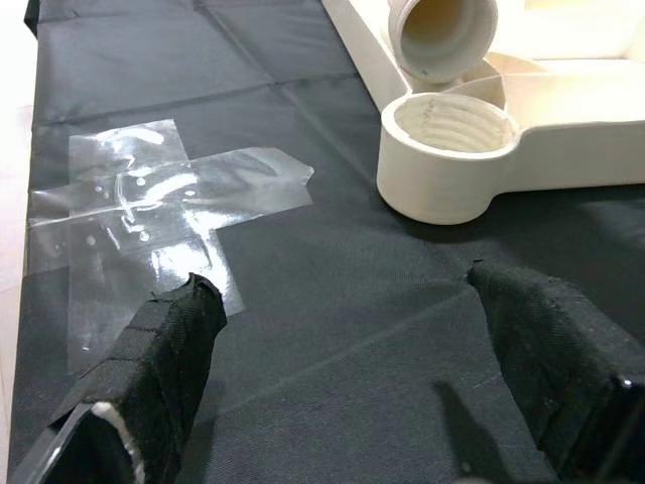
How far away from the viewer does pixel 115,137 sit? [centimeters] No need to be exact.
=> About 27 centimetres
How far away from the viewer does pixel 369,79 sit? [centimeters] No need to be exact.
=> About 31 centimetres
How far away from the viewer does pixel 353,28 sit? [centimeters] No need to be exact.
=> About 34 centimetres
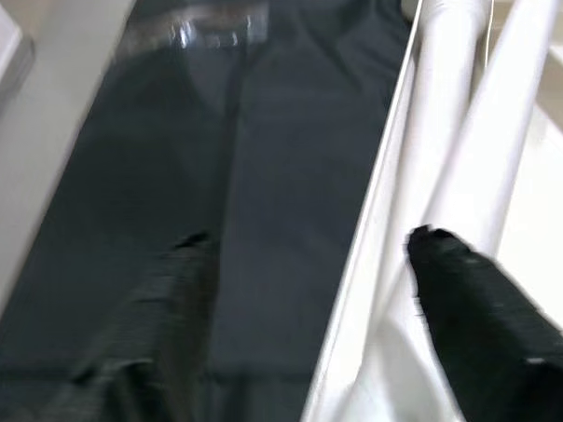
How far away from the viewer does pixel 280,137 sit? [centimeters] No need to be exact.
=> About 30 centimetres
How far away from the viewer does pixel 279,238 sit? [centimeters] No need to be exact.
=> About 26 centimetres
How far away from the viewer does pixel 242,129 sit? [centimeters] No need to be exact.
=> About 30 centimetres
